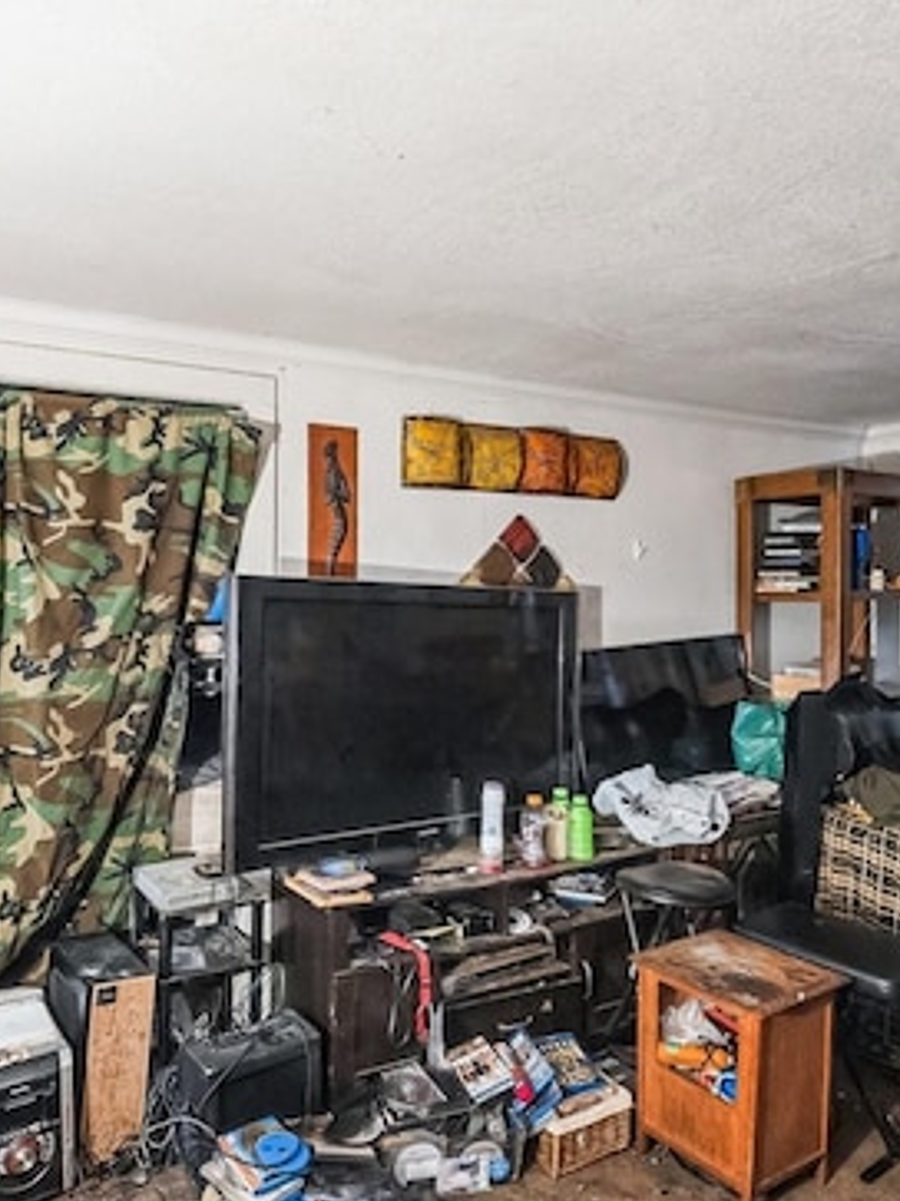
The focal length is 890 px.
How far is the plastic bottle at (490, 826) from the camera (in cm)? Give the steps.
Edge pixels: (492, 780), (490, 872)
Real size: about 27.4 cm
Apparent size = sqrt((492 - 490)^2 + (872 - 780)^2) = 92 px
Depth = focal length * real size / apparent size = 890 * 27.4 / 92 = 265.1 cm
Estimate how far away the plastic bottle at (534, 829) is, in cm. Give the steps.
Edge pixels: (533, 792), (532, 866)
Real size: about 22.2 cm
Apparent size = sqrt((533 - 532)^2 + (866 - 792)^2) = 74 px
Depth = focal length * real size / apparent size = 890 * 22.2 / 74 = 267.0 cm
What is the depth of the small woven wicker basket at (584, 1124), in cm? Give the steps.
Edge pixels: (535, 1151), (635, 1107)
Real size: about 27.7 cm
Apparent size = sqrt((635 - 535)^2 + (1151 - 1107)^2) = 109 px
Depth = focal length * real size / apparent size = 890 * 27.7 / 109 = 226.2 cm
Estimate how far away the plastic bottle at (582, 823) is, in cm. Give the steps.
Edge pixels: (581, 793), (583, 861)
Real size: about 20.8 cm
Apparent size = sqrt((583 - 581)^2 + (861 - 793)^2) = 68 px
Depth = focal length * real size / apparent size = 890 * 20.8 / 68 = 272.2 cm
